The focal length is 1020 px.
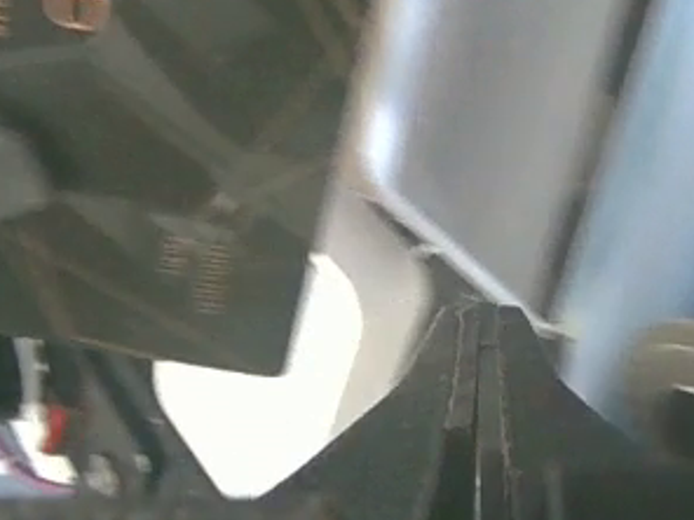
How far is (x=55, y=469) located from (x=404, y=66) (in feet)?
1.132

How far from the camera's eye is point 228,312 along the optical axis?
16.5 cm

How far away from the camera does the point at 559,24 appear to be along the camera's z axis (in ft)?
0.553

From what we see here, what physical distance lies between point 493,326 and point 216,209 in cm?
4.8

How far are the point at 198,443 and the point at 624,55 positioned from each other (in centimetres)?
19.2

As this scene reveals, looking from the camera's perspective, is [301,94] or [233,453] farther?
[233,453]

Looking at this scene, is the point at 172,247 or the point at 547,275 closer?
the point at 172,247

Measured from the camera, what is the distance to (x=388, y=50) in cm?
21.1

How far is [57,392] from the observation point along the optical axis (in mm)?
451

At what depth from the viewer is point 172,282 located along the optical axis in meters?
0.163

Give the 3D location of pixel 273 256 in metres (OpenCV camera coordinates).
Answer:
(-0.011, -0.001, 0.160)

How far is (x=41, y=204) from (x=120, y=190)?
0.012 m

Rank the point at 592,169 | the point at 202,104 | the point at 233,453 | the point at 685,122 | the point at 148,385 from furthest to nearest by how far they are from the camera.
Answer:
1. the point at 148,385
2. the point at 233,453
3. the point at 592,169
4. the point at 202,104
5. the point at 685,122

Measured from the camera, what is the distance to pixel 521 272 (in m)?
0.190

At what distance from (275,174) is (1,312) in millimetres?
49

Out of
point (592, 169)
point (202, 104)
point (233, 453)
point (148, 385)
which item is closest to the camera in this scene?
point (202, 104)

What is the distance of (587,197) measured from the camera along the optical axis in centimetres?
17.2

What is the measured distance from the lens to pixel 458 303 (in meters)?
0.231

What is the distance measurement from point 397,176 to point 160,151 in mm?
76

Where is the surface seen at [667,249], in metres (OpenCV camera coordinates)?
(0.041, -0.001, 0.127)

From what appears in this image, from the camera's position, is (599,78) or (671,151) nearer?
(671,151)

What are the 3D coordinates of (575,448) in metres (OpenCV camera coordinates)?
(0.020, 0.016, 0.088)

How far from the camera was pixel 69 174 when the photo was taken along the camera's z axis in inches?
6.05
